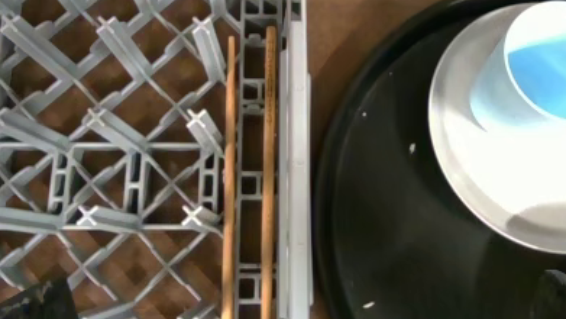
Estimate how far the point at (406, 137) lies from the point at (265, 93) in the physical scene. Give it in millimeters.
My estimate is 108 millimetres.

How far from the camera would you say the point at (58, 215) is? Give it in millimeters.
I'd estimate 320 millimetres.

Straight-line distance, the point at (58, 215) to the point at (264, 6)? Give it in millimeters.
Around 204 millimetres, point to point.

the point at (375, 57) further than 200 millimetres from cam
yes

Estimate the distance between the camera and the point at (264, 6). Give it in millimeters.
Roughly 350 millimetres.

